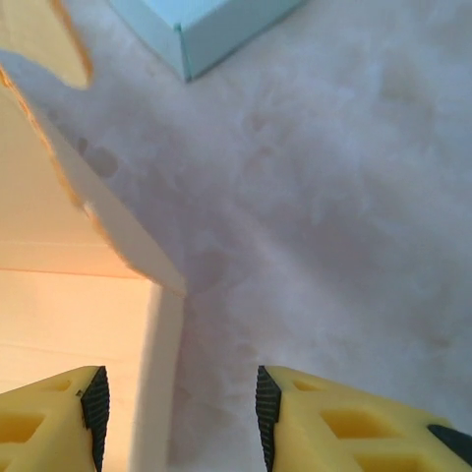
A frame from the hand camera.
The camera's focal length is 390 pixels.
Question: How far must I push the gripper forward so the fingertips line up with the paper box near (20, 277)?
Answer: Close to 5.1 in.

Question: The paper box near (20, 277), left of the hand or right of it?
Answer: The answer is left.

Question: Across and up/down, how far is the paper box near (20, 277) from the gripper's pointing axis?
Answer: Move 3.8 in left and 1.9 in down.

